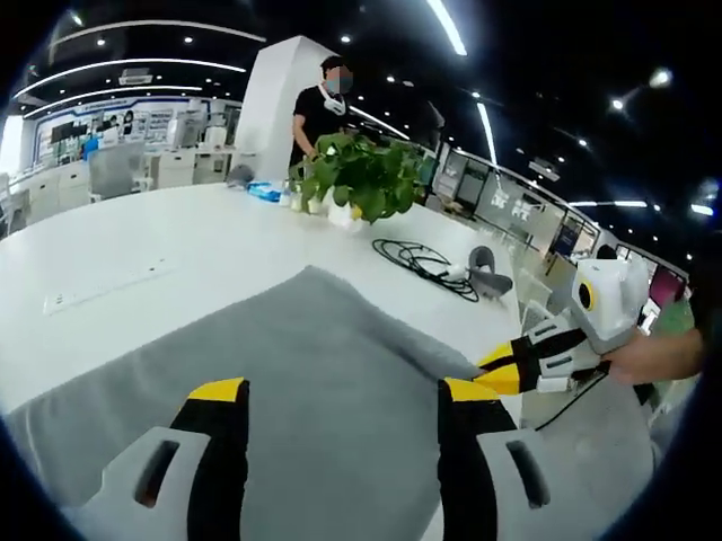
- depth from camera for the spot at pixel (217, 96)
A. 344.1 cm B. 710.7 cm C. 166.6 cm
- A
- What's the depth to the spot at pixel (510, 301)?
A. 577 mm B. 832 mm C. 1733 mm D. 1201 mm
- A
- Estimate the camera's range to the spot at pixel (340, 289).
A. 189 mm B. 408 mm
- B
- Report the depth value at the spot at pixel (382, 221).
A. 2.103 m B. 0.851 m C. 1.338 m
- B
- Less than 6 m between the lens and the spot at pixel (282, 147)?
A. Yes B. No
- A
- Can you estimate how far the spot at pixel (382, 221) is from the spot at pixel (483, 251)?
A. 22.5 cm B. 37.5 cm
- B
